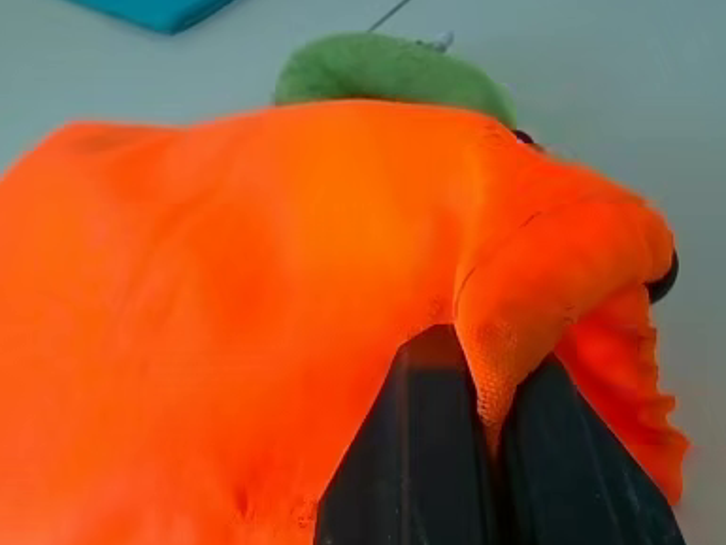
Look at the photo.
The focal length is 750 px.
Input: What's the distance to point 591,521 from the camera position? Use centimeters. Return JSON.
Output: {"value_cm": 6.2}
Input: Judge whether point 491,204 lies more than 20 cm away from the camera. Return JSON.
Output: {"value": false}
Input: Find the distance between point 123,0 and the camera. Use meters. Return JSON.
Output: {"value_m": 0.336}
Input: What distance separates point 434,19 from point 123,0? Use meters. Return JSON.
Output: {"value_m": 0.150}
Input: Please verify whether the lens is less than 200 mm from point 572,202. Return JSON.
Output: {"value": true}
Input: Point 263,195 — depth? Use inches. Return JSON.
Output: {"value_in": 5.7}
